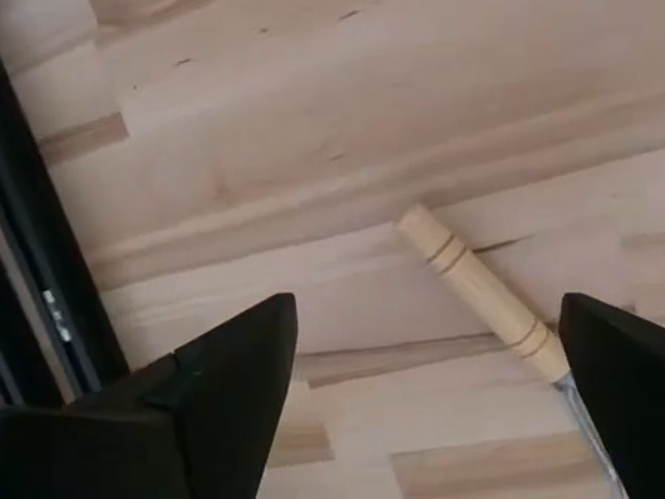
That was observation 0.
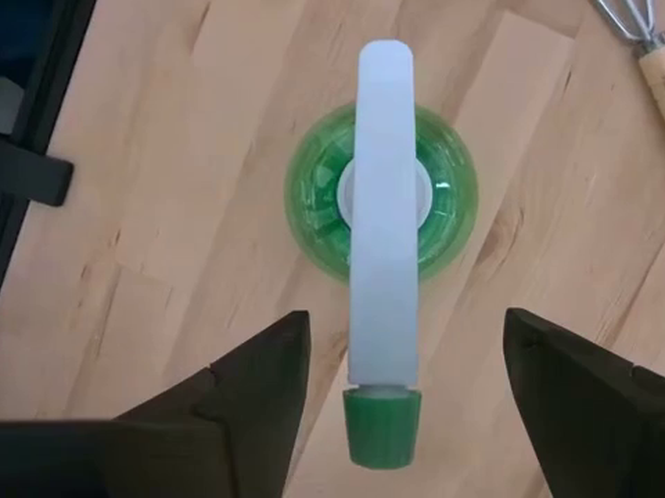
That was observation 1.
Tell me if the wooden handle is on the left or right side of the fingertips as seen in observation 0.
right
